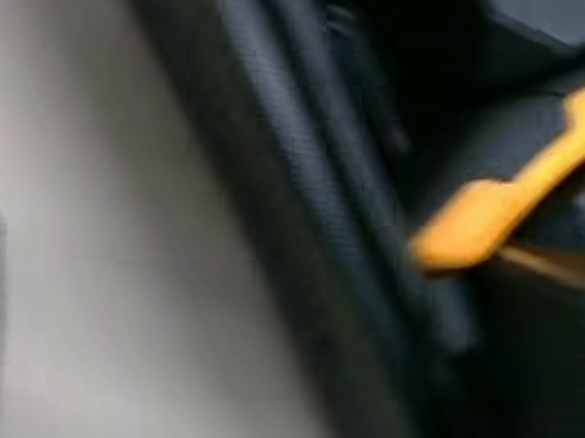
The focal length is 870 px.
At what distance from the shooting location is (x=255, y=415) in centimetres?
11.4

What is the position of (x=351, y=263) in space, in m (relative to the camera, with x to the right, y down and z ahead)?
(0.006, 0.005, 0.094)

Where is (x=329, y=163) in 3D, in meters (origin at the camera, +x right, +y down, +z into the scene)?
(0.004, -0.006, 0.094)

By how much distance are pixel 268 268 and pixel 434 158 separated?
0.03 metres

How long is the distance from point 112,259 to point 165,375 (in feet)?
0.05

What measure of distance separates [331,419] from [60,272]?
0.04 meters

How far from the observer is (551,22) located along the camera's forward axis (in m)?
0.11

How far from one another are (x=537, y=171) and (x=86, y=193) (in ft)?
0.17

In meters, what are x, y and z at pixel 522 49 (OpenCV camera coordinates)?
(0.027, -0.021, 0.109)

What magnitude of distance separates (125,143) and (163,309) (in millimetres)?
22

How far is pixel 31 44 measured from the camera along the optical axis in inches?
4.15

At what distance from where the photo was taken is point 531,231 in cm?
10.5

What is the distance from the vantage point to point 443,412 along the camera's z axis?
97 mm

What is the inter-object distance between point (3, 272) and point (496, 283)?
5.7 centimetres

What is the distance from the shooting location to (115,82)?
109 millimetres

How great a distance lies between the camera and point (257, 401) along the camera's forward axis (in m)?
0.11

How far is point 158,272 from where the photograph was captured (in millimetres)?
109

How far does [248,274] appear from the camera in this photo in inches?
4.49
